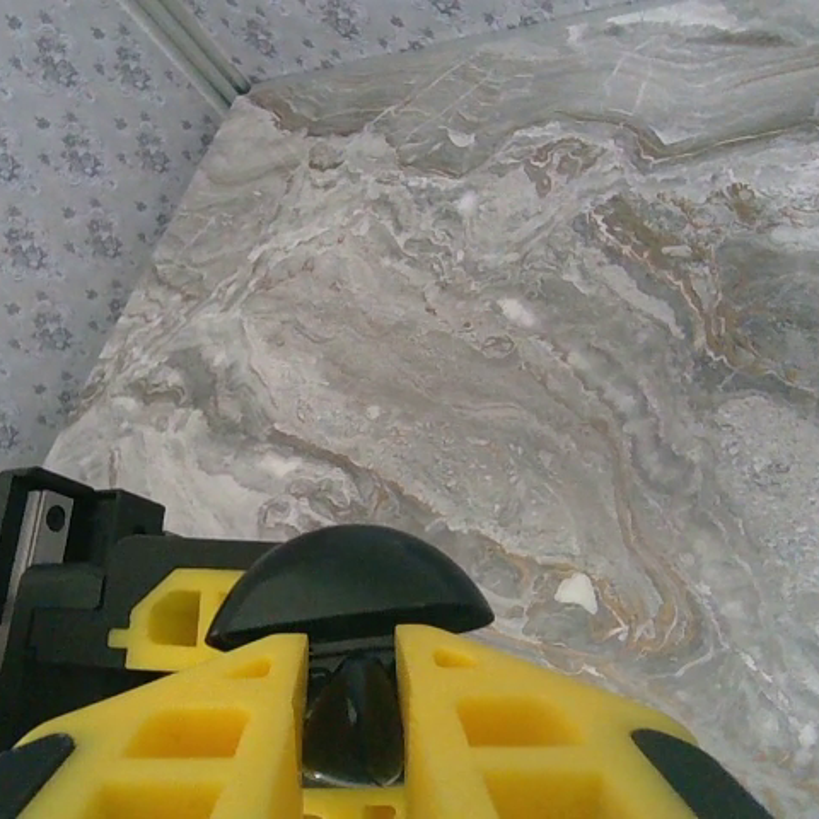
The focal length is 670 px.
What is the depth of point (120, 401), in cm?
62.6
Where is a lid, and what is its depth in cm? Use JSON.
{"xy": [347, 589], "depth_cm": 10.1}
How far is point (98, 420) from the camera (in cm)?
63.4
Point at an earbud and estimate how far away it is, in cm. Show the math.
Location: (352, 726)
Edge pixels: (353, 656), (353, 785)
Apparent span = 785 - 656 = 129 px
Real span ~ 1.9 cm
Distance from the camera = focal length * real span / apparent span = 670 * 1.9 / 129 = 9.9 cm
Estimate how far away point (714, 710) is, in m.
0.283
